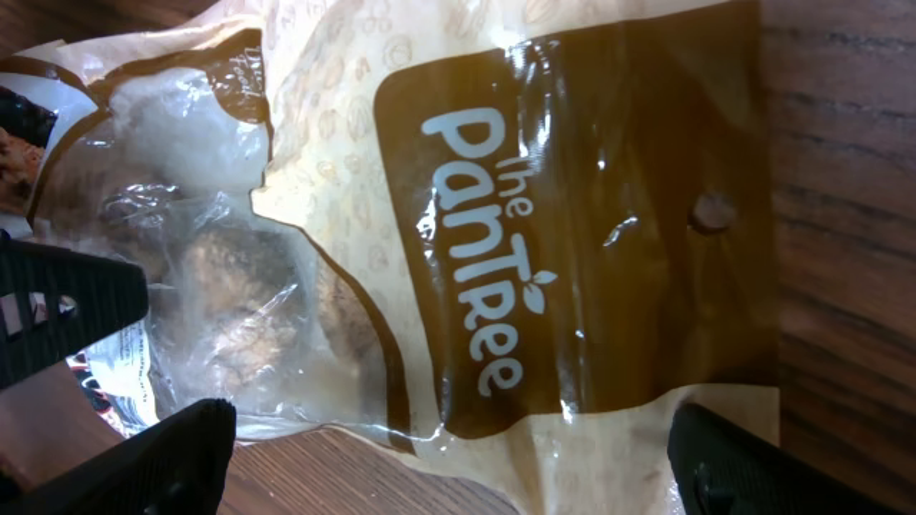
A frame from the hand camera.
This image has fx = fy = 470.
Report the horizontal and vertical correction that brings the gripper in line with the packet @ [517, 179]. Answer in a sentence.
In the plane perpendicular to the gripper's axis, the tool must move to align with the packet @ [517, 179] by 1.3 centimetres to the right and 4.6 centimetres up.
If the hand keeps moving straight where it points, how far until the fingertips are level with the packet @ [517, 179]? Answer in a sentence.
The approach depth from the fingertips to the packet @ [517, 179] is about 2.0 centimetres.
